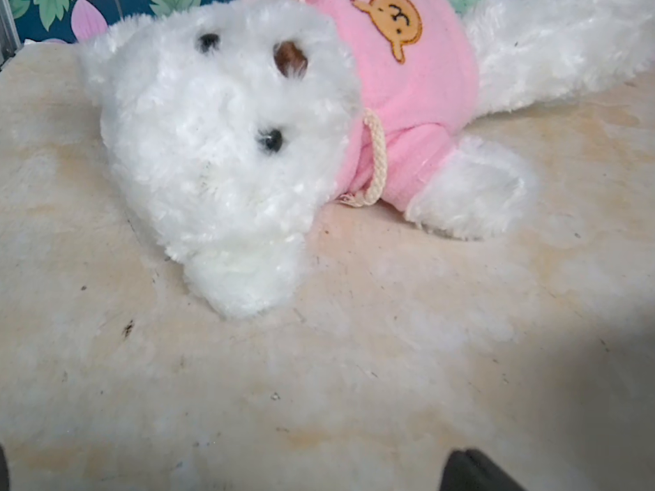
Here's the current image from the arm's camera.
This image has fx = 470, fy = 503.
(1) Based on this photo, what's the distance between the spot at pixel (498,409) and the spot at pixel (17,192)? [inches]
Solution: 11.0
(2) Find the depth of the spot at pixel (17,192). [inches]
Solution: 10.3
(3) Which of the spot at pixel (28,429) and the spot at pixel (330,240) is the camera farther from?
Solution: spot at pixel (330,240)
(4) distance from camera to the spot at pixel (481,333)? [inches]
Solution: 9.1
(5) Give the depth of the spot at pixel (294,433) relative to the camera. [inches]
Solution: 7.4
